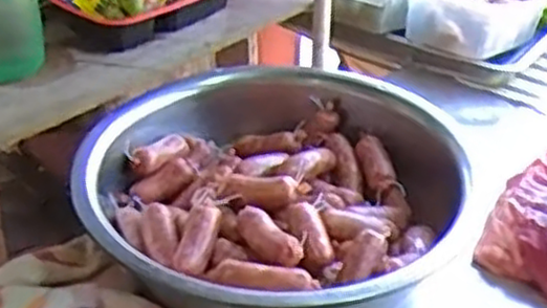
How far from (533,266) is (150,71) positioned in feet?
1.513

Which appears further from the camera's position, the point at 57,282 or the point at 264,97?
the point at 264,97

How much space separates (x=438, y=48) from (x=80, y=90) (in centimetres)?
55.0

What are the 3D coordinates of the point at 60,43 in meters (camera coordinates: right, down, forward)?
(-0.240, -0.124, 0.914)

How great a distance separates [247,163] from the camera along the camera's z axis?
2.774ft

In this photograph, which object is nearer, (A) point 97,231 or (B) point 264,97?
(A) point 97,231

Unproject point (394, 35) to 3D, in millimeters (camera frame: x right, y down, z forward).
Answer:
(176, -173, 1184)

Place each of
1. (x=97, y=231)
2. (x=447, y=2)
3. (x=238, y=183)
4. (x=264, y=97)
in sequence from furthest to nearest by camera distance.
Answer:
(x=447, y=2)
(x=264, y=97)
(x=238, y=183)
(x=97, y=231)

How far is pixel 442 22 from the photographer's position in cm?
115.0

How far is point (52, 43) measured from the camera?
0.904 m

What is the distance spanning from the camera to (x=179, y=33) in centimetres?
95.2

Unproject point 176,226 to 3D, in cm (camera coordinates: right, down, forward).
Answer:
(-9.0, 6.8, 74.6)

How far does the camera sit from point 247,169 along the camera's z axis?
2.755 ft

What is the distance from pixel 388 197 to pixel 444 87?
0.357 m

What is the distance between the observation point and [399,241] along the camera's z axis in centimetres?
76.7

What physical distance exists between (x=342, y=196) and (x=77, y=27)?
1.239 feet

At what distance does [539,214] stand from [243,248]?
0.310 metres

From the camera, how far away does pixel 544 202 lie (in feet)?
2.721

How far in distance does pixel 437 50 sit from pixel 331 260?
1.839 feet

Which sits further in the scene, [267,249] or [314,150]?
[314,150]

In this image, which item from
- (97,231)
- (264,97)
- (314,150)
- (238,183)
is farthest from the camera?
(264,97)

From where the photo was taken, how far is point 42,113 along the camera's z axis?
32.05 inches

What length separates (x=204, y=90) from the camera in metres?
0.869
